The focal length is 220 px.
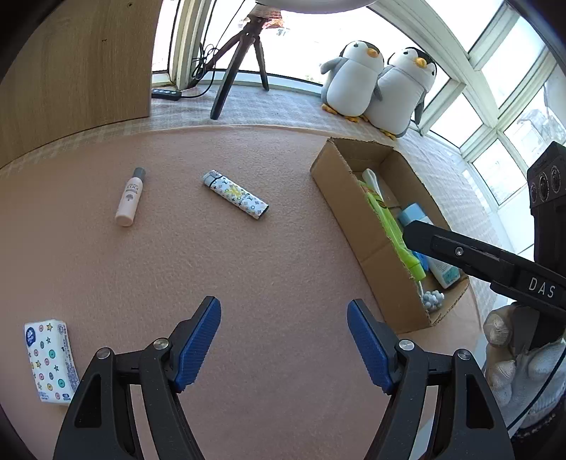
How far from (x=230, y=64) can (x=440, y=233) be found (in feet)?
1.295

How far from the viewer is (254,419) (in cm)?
15.4

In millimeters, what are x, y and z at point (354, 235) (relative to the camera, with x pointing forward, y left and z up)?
(273, -91, 6)

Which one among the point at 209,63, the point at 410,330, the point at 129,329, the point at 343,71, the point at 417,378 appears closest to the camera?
the point at 417,378

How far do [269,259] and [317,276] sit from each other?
60 mm

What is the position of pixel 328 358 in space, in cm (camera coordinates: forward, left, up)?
(20.6, -4.7, -12.6)

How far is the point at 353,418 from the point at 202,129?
1.493ft

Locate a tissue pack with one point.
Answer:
(51, 361)

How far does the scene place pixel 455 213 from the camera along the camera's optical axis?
518mm

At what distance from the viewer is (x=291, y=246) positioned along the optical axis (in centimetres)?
25.7

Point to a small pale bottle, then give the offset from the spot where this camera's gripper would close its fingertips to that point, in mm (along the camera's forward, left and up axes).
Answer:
[129, 202], offset (60, 167, 76)

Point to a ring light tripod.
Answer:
(237, 63)

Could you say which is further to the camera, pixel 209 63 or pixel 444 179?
pixel 444 179

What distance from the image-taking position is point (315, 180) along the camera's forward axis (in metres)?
0.322

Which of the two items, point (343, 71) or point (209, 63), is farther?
point (343, 71)

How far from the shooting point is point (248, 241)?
0.241 meters

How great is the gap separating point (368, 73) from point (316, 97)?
17.4 cm

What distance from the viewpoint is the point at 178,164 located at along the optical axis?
25.8 centimetres

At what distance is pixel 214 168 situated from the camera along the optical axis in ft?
0.900

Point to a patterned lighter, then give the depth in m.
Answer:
(235, 194), 0.251 m

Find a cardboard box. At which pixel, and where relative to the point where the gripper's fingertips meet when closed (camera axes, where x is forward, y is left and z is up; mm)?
(357, 212), offset (127, -91, 69)

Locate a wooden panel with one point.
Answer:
[78,70]

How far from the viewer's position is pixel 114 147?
0.235 metres
